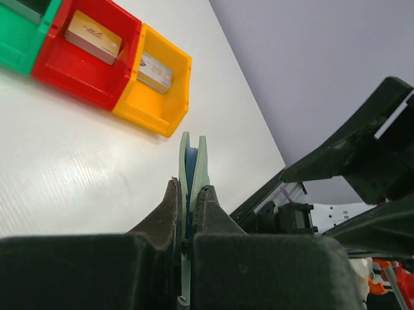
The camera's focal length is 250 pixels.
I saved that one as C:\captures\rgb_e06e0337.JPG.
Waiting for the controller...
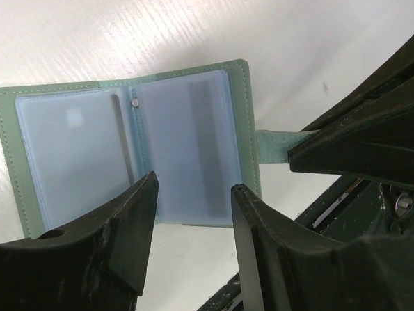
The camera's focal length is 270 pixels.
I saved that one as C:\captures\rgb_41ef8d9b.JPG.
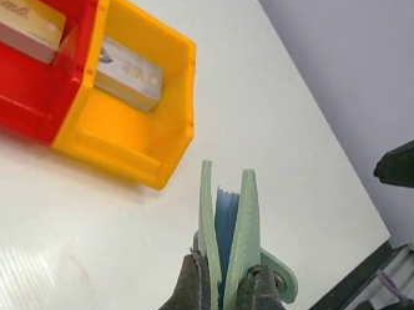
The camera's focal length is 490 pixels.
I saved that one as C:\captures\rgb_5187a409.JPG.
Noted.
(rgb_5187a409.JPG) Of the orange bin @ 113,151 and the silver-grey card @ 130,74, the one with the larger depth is the silver-grey card.
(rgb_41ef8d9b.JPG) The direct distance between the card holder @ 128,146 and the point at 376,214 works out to 27.8 centimeters.
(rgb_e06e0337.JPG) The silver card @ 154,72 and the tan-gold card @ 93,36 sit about 12.4 centimeters from each other.
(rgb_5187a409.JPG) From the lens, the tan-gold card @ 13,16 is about 51.8 centimeters away.
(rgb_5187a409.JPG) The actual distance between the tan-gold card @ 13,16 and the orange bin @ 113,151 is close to 16.5 centimeters.
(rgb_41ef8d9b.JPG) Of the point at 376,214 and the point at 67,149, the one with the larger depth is the point at 376,214.
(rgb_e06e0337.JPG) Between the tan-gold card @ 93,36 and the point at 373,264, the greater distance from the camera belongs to the point at 373,264.
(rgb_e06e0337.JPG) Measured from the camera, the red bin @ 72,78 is 37.4 centimeters away.
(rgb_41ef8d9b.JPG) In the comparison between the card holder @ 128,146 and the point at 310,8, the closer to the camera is the card holder @ 128,146.
